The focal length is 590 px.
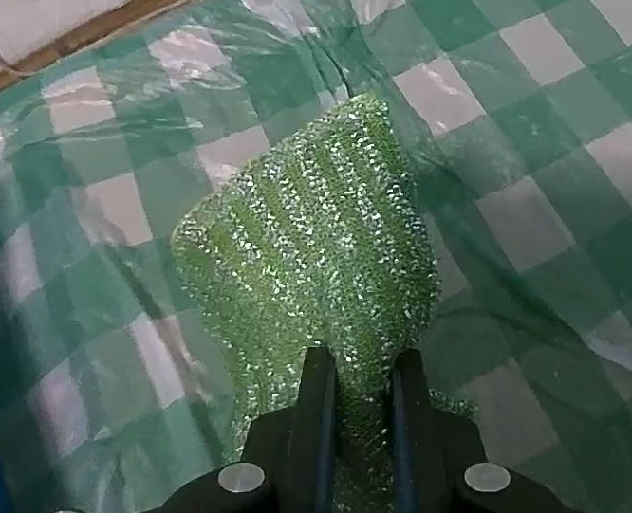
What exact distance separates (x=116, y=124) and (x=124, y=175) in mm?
27

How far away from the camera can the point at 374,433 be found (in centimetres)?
11.6

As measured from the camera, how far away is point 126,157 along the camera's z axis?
0.24 metres

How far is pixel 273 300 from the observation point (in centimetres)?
13.4

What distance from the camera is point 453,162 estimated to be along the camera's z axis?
0.767 feet

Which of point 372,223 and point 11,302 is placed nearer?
point 372,223

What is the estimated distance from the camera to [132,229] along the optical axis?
0.750 feet

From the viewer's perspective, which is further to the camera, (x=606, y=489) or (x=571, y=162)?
(x=571, y=162)

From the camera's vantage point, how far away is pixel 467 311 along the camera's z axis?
0.21 metres

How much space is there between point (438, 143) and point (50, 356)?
18.1 centimetres

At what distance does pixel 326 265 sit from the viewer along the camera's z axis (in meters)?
0.13

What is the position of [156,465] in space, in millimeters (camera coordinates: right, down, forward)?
(-56, 72, 187)

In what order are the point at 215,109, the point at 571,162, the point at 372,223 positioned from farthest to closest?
the point at 215,109
the point at 571,162
the point at 372,223

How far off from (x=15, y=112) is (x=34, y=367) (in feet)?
0.41

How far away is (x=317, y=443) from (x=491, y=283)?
14.0cm

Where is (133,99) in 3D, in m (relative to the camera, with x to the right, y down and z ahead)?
(-0.084, -0.071, 0.251)

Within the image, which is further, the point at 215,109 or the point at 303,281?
the point at 215,109

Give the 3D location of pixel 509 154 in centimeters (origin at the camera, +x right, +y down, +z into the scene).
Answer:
(8.1, -4.3, 23.3)

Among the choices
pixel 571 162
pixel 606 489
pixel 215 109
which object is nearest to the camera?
pixel 606 489

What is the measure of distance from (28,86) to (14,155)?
3.8 cm

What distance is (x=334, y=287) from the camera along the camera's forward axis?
124 mm

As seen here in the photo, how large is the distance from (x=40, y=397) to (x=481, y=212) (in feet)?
0.63

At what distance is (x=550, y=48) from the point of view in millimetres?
246
